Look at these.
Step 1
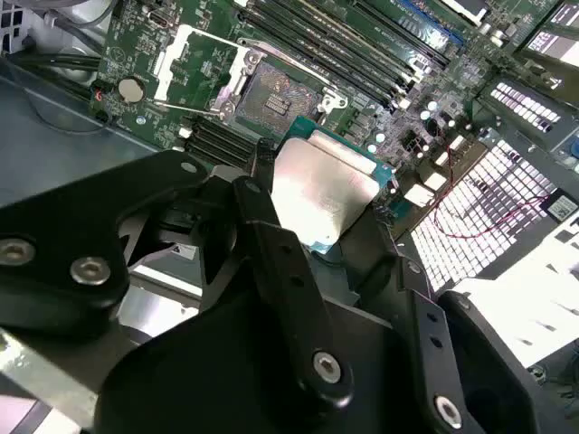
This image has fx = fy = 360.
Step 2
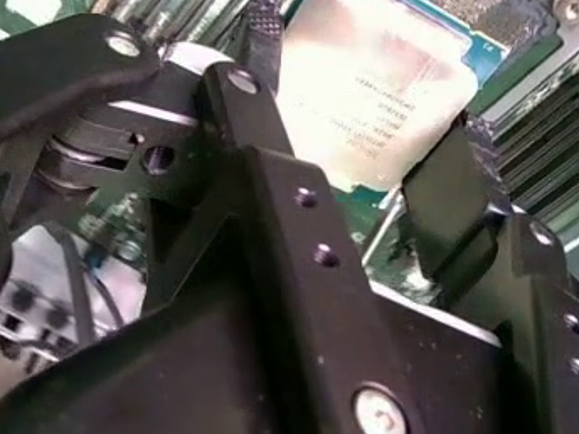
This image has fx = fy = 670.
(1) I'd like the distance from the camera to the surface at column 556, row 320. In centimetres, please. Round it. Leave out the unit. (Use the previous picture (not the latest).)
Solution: 50
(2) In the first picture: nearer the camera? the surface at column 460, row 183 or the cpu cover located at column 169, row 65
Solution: cpu cover located at column 169, row 65
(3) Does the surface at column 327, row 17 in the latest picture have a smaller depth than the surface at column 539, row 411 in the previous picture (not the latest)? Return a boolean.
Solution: False
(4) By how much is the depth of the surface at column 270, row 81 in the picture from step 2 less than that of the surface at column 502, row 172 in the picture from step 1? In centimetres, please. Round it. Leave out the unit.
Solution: 15
